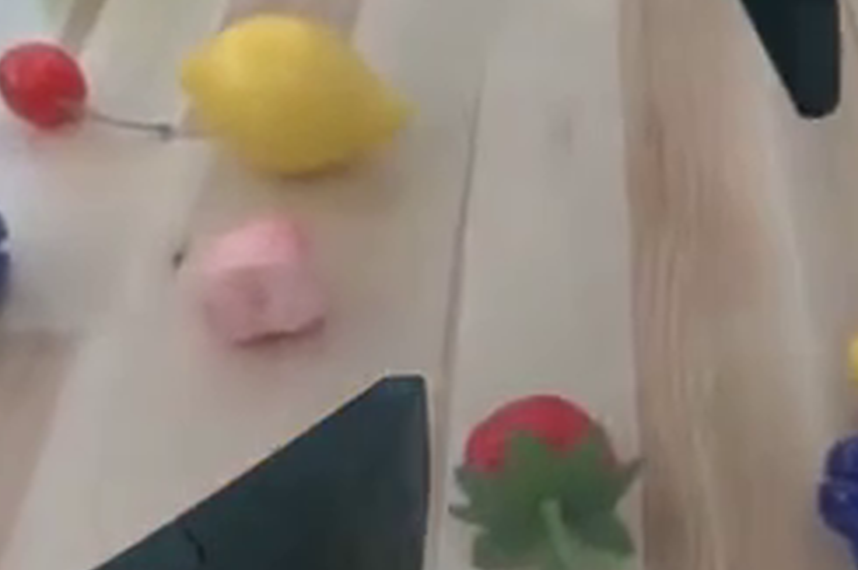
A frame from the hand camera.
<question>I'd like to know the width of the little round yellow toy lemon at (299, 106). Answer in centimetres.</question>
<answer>Roughly 5 cm</answer>
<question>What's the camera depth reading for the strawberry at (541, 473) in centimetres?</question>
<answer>Roughly 22 cm</answer>
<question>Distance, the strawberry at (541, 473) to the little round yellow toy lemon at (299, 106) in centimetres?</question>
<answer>Roughly 13 cm</answer>
